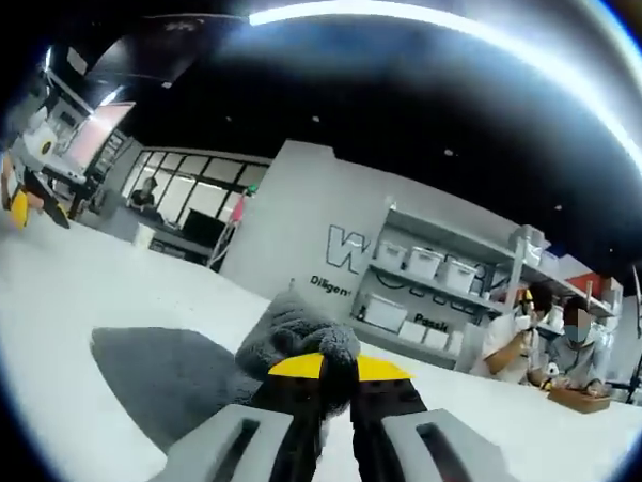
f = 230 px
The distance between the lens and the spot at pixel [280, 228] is 282cm.
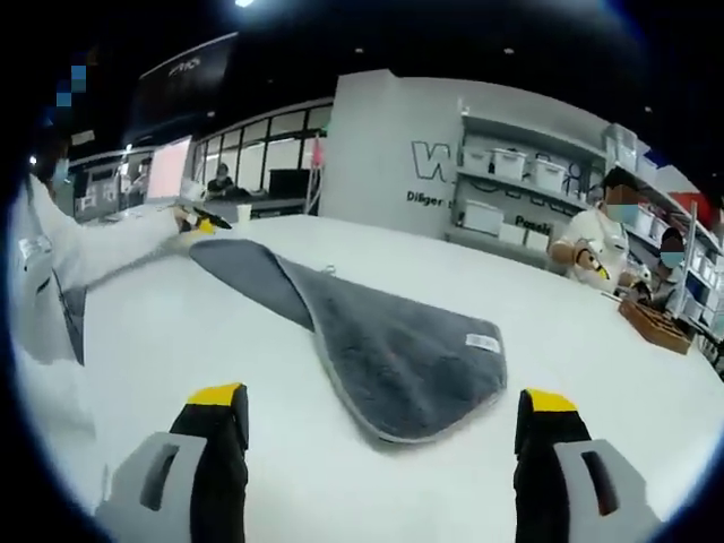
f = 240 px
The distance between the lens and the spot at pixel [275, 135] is 376cm.
